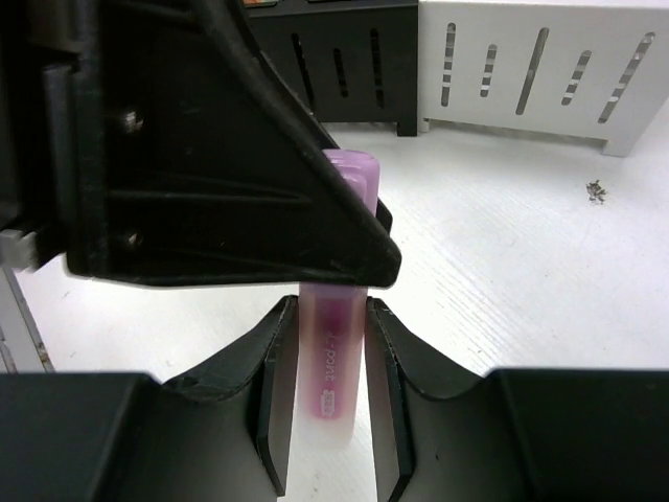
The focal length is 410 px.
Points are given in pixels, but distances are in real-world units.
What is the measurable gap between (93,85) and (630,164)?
0.400m

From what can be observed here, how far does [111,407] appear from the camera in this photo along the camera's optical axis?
34 millimetres

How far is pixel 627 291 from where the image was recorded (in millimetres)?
296

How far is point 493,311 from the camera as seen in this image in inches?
12.01

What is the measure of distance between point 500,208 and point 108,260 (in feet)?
1.036

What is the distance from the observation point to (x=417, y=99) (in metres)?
0.363

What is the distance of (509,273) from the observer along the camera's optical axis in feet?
1.039

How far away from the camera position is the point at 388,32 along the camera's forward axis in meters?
0.304

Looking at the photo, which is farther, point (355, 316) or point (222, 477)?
point (355, 316)

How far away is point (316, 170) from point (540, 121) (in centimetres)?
30.9

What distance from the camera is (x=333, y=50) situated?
326 mm

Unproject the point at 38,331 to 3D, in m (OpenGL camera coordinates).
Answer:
(-0.264, -0.074, -0.367)

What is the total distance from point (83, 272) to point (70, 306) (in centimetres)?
32.6

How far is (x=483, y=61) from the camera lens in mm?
314

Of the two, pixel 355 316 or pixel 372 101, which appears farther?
pixel 372 101

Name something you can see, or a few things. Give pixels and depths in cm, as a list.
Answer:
- black container (335,62): 33.5 cm
- pink highlighter (332,378): 14.4 cm
- white container (532,67): 30.6 cm

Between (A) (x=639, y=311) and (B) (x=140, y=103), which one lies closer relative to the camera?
(B) (x=140, y=103)

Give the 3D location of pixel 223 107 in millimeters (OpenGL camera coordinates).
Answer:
(-25, 33, -96)
